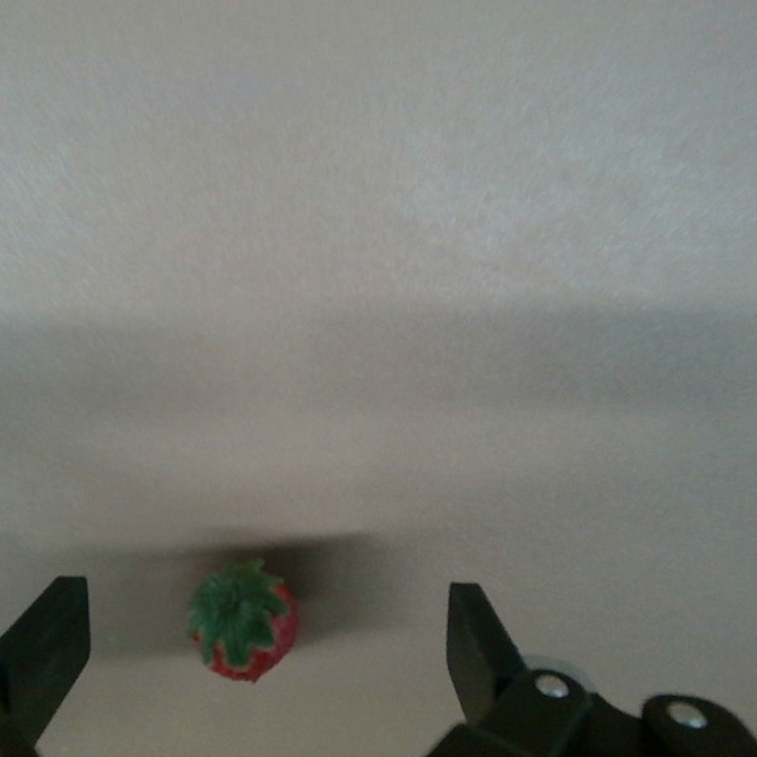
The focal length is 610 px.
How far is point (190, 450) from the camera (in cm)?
18.1
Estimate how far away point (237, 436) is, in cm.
18.1
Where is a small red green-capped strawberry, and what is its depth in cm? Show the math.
Position in the image: (245, 614)
Edge pixels: (202, 659), (282, 580)
Size in the image = sqrt((282 - 202)^2 + (659 - 580)^2) = 112 px
True size: about 3.1 cm
Depth = focal length * true size / size in the image = 610 * 3.1 / 112 = 16.9 cm
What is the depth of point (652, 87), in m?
0.172
